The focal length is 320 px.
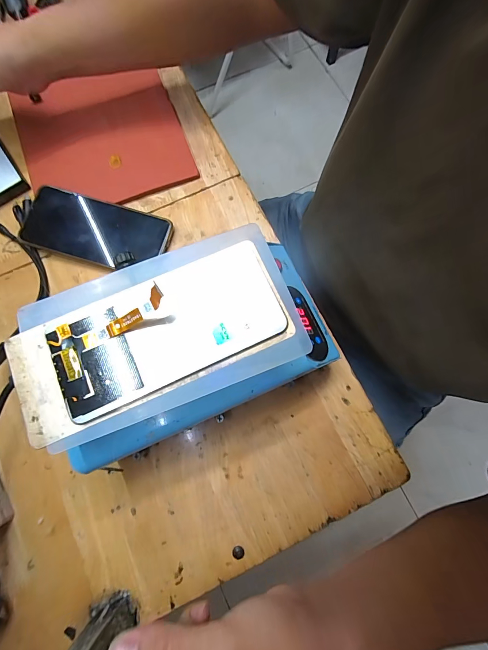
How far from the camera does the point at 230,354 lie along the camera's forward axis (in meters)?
0.220

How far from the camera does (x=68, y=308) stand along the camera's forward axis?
0.749 feet

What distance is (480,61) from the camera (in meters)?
0.197

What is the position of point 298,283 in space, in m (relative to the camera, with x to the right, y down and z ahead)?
(0.055, -0.042, 0.323)

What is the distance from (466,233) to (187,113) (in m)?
0.377

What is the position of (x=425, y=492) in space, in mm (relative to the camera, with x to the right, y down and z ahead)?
(523, 482, 925)

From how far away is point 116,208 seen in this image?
382 mm

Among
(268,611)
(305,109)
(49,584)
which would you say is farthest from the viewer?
(305,109)

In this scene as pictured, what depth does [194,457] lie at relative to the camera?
0.332 meters

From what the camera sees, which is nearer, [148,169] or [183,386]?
[183,386]

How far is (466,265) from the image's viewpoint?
0.263 meters

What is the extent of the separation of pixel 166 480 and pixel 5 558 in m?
0.164

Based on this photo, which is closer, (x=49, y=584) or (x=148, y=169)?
(x=49, y=584)

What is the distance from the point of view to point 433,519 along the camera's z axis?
0.308m

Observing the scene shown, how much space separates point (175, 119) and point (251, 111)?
0.979 metres

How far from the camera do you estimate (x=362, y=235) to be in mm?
351

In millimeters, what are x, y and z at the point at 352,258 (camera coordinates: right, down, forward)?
(129, -79, 383)

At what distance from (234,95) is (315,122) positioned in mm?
321

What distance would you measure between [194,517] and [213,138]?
44.6 cm

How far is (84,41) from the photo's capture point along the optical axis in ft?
1.073

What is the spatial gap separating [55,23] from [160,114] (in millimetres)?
135

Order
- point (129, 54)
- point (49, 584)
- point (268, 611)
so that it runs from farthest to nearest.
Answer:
point (129, 54), point (49, 584), point (268, 611)
